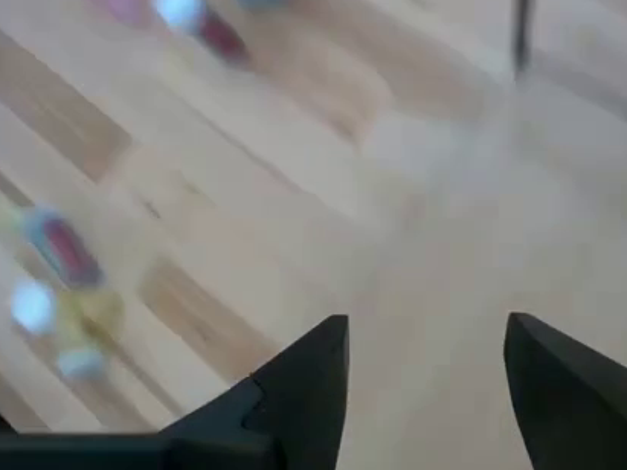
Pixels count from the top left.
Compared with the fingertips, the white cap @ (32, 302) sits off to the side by 0.22 metres left.
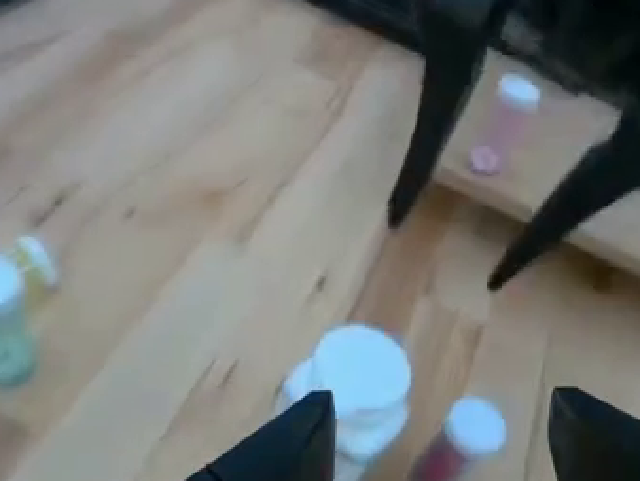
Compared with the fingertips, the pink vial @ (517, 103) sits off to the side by 0.07 metres right.
